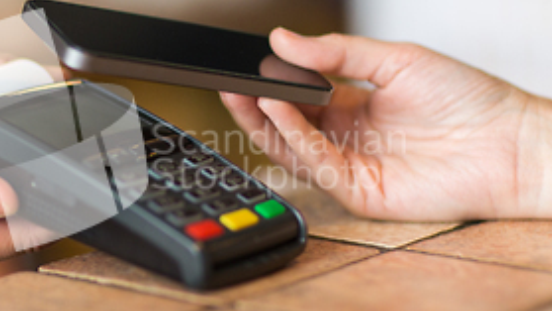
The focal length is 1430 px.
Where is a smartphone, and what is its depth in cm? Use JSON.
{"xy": [173, 50], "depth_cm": 60.2}
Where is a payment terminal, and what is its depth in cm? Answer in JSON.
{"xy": [137, 173], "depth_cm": 57.6}
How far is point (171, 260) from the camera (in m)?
0.54
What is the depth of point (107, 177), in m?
0.56
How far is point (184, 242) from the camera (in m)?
0.54
